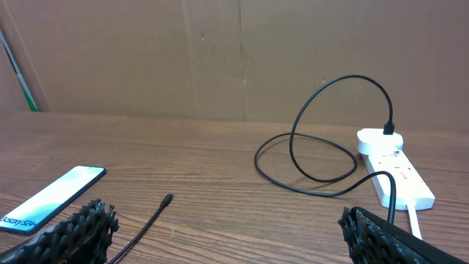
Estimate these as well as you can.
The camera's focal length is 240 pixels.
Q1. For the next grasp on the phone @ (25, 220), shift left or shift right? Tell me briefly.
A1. Relative to my fingers, the phone @ (25, 220) is on my left.

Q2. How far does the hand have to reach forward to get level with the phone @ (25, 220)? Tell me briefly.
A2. Looking down the gripper's axis, the fingertips are behind the phone @ (25, 220) by 0.190m.

